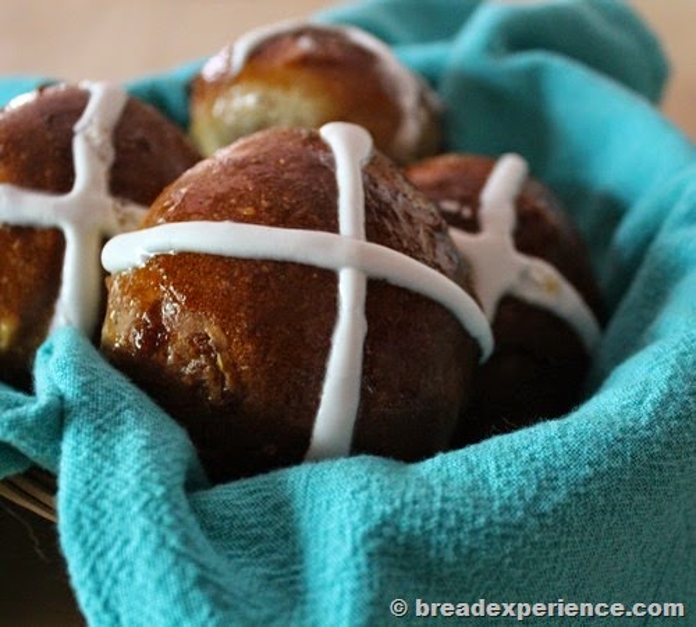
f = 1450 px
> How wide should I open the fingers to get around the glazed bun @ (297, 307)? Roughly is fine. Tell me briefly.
About 72 millimetres, judging by the image.
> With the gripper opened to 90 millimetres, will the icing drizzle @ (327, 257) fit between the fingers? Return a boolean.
true
